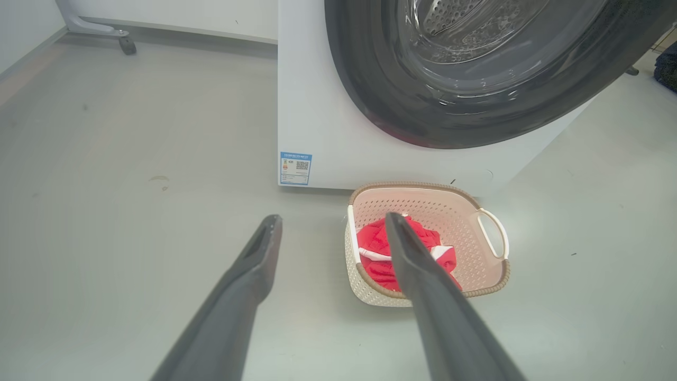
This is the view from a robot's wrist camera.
the printed label width across = 6.5cm
the printed label depth estimate = 56.4cm
